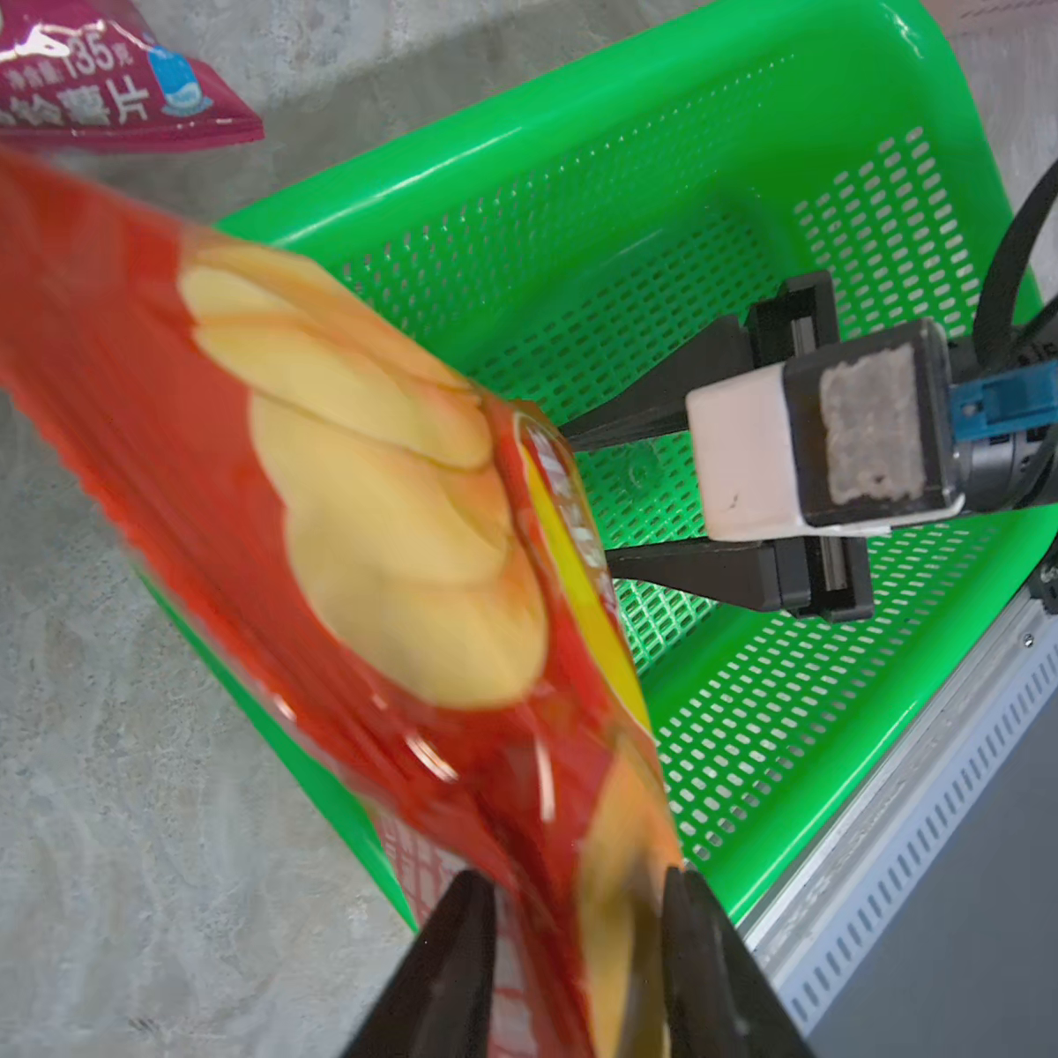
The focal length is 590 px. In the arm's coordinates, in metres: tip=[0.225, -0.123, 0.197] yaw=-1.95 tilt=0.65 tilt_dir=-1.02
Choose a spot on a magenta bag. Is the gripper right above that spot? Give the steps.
Magenta bag: pixel (51, 75)
Spot straight below the gripper: (583, 888)
Offset right in the image ~ -0.105 m
Offset up in the image ~ 0.172 m
Image right, in the arm's axes = (cos(yaw), sin(yaw)) = (cos(-1.95), sin(-1.95)) = (-0.370, -0.929)
Image up, in the arm's axes = (-sin(yaw), cos(yaw)) = (0.929, -0.370)
Move = offset right * image right + offset up * image up = -0.105 * (-0.370, -0.929) + 0.172 * (0.929, -0.370) = (0.199, 0.034) m
Target = tip + move = (0.225, -0.123) + (0.199, 0.034) = (0.424, -0.089) m
Distance to move = sqrt(0.199**2 + 0.034**2) = 0.202 m
Lined up (within 0.02 m)? 0.202 >= 0.02, so no
